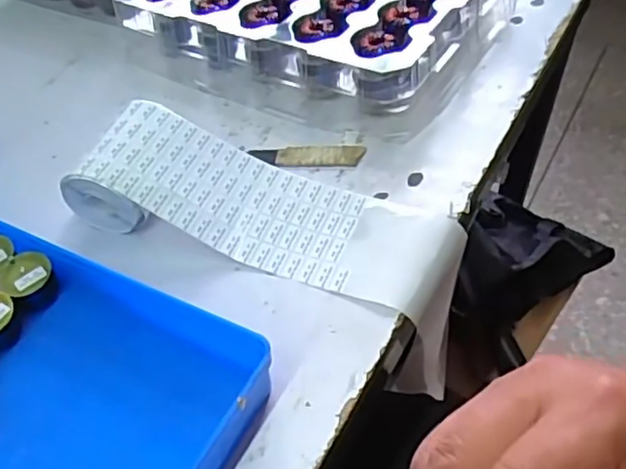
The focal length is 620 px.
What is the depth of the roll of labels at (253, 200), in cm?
43.9
